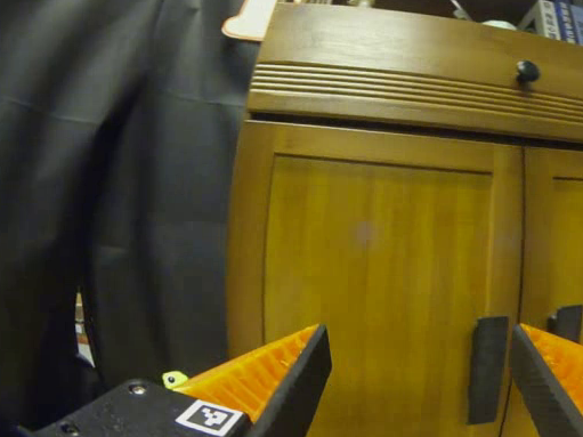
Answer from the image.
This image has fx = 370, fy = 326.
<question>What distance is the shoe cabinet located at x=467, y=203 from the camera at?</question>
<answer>Around 0.30 meters</answer>
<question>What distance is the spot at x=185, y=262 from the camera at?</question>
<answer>Around 0.74 meters</answer>
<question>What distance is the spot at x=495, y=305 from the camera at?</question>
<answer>Around 0.29 meters</answer>
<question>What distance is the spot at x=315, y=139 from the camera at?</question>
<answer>Around 0.31 meters</answer>
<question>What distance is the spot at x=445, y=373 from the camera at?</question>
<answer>Around 0.30 meters</answer>
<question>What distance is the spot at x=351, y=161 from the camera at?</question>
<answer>Around 0.31 meters</answer>
